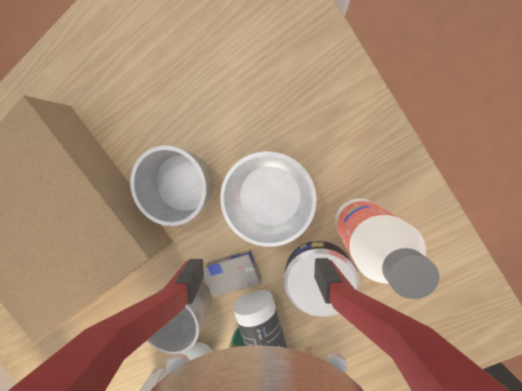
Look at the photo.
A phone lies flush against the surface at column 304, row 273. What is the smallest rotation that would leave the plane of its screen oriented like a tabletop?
0 degrees
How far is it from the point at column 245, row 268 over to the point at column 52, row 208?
9 inches
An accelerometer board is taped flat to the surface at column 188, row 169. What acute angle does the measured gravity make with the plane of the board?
90 degrees
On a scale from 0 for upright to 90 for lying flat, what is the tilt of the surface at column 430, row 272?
90 degrees
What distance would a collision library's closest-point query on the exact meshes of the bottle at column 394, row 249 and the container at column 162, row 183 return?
6 inches
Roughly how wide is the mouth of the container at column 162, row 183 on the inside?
3 inches
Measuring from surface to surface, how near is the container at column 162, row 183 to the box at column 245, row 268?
3 inches
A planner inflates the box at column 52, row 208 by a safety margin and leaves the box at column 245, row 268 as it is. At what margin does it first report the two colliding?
2 inches
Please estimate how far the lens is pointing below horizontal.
78 degrees
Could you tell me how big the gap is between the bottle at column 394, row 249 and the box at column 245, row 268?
4 inches
